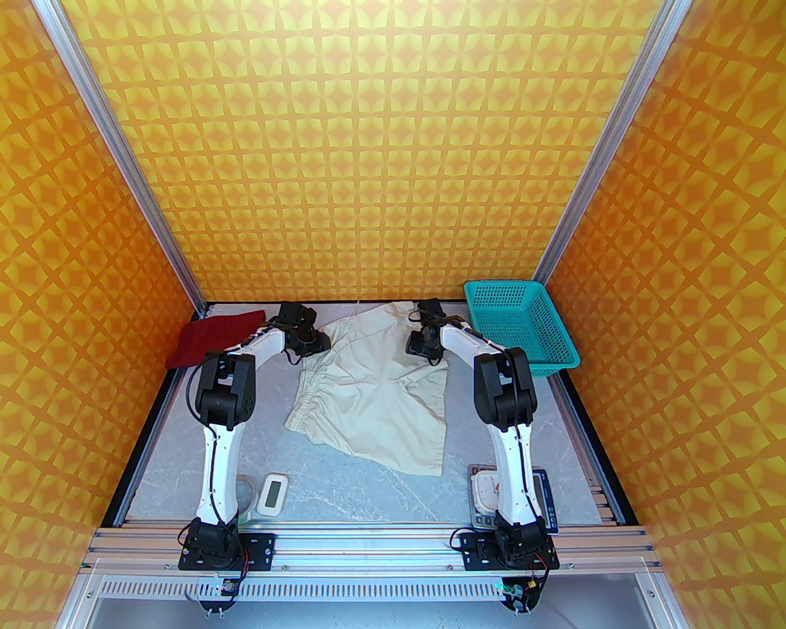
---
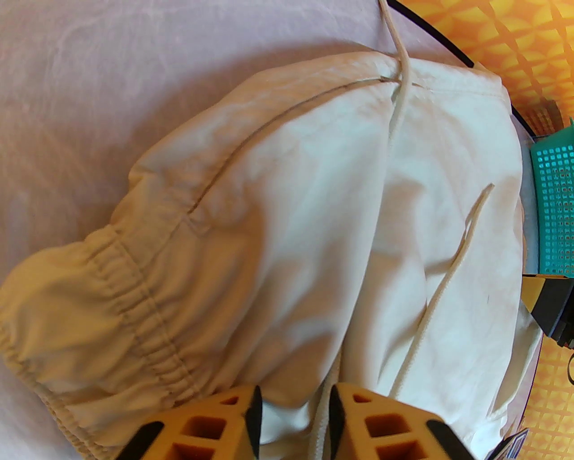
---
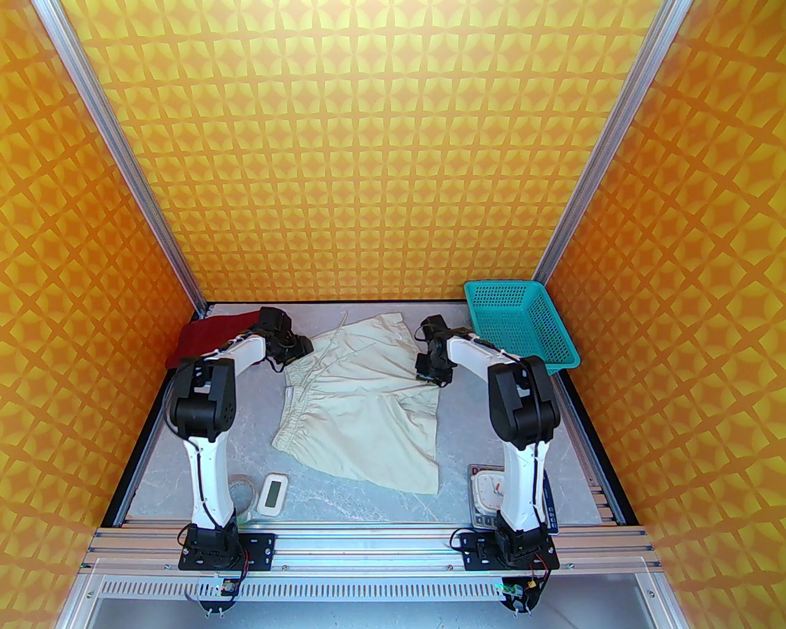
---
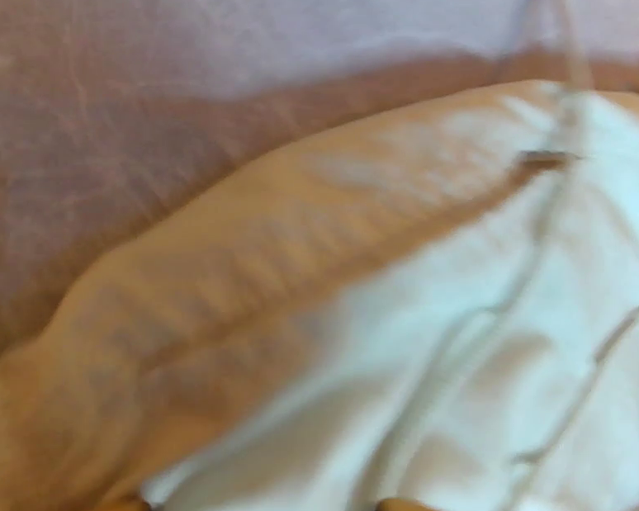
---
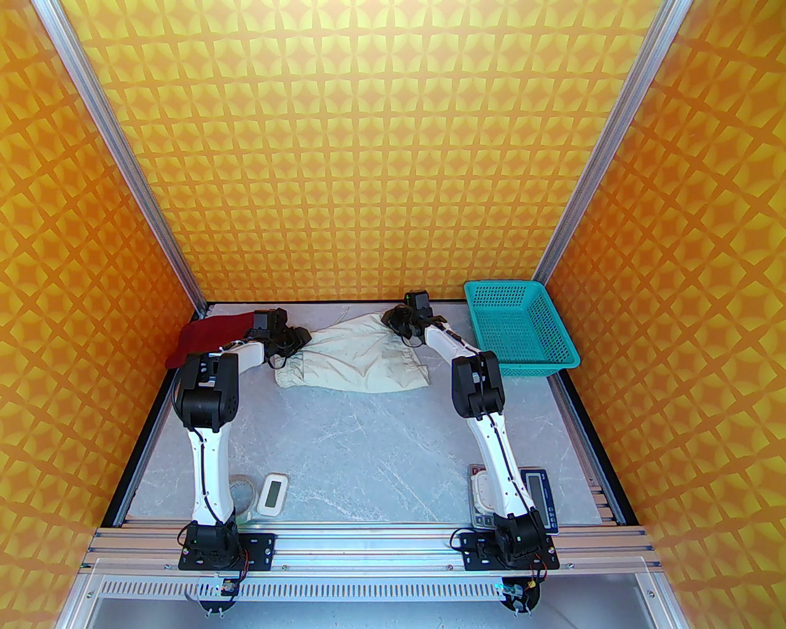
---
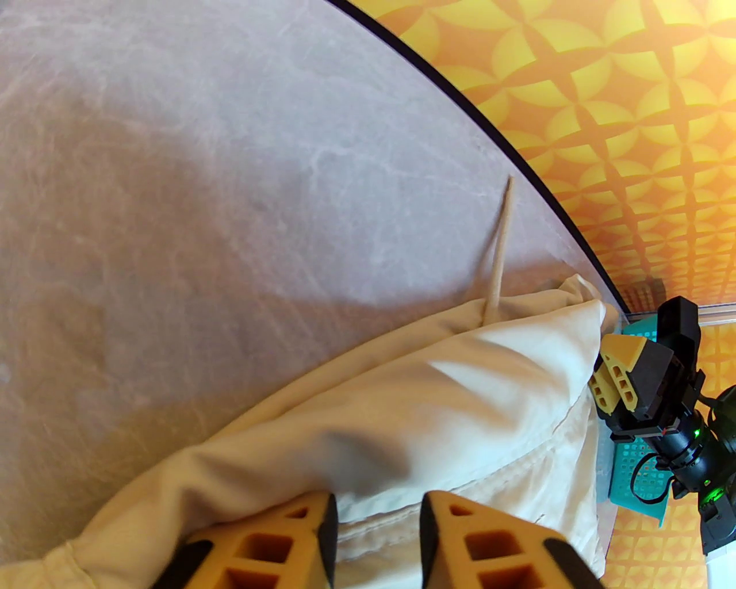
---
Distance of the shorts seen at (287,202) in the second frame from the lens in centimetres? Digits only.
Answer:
9.0
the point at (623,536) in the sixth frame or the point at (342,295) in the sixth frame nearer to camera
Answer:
point at (342,295) in the sixth frame
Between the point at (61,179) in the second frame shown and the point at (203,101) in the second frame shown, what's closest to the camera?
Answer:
point at (61,179) in the second frame shown
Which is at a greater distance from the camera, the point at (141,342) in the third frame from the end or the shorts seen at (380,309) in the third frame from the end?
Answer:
shorts seen at (380,309) in the third frame from the end
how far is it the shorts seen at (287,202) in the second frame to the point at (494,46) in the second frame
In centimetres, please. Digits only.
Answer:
31.5
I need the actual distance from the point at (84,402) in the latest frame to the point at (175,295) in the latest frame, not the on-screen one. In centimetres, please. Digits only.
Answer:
3.6
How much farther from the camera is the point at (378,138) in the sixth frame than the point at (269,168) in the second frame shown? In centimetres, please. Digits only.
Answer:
5.6
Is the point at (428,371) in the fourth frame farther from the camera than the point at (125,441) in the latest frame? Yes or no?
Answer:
yes
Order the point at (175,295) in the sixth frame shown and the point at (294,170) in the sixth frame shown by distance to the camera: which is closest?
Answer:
point at (175,295) in the sixth frame shown
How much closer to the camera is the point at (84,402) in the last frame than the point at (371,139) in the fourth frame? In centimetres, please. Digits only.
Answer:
6.5
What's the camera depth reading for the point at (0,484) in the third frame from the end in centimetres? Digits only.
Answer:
8.0
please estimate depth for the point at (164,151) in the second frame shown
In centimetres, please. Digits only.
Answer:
7.8
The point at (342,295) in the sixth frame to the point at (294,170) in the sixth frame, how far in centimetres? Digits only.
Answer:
4.3
